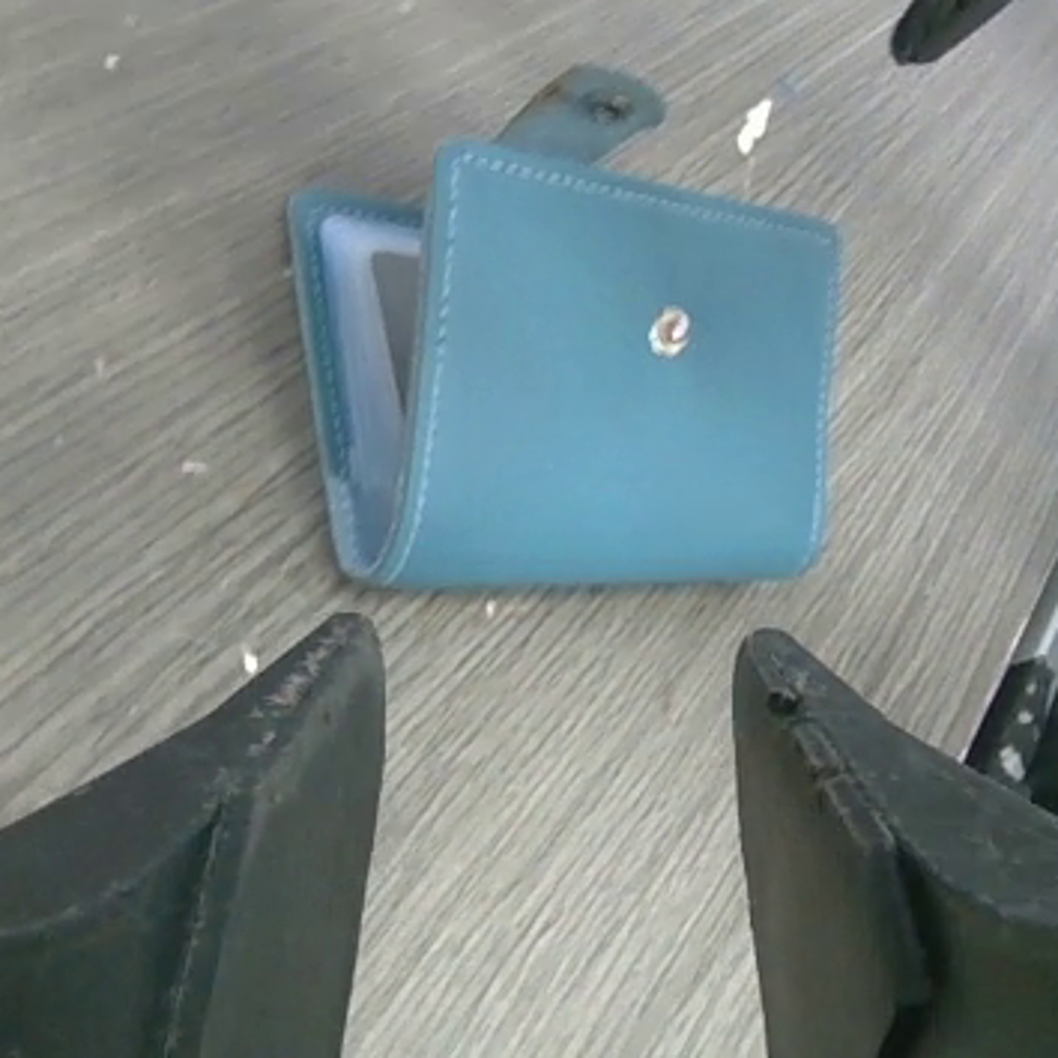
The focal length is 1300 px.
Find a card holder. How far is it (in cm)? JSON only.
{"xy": [572, 440], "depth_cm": 22.0}
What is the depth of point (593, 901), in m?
0.23
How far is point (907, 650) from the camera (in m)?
0.31
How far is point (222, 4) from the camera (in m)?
0.25
